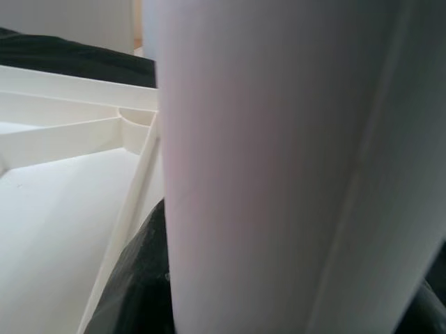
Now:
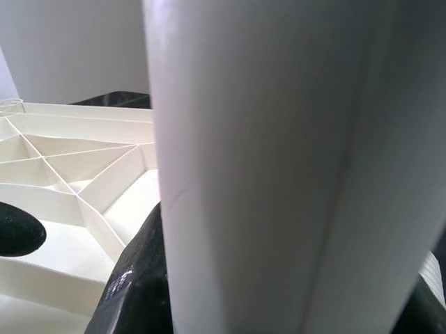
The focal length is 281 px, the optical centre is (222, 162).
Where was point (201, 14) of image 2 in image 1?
out of view
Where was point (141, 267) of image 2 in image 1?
on the gripper
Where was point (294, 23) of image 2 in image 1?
out of view
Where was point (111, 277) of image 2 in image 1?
on the gripper
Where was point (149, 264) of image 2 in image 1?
on the gripper
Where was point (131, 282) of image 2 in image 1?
on the gripper
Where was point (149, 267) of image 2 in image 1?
on the gripper
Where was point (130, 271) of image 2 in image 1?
on the gripper
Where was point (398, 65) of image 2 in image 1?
out of view
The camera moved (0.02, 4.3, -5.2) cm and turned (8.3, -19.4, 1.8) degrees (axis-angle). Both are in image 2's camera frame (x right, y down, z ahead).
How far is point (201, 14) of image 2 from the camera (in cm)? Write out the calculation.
Same point in image 1: out of view, so can't triangulate
Depth ≈ 4.7 cm
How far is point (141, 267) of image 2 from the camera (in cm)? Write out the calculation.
Same point in image 1: it moves with the camera, so can't triangulate
Depth ≈ 6.4 cm
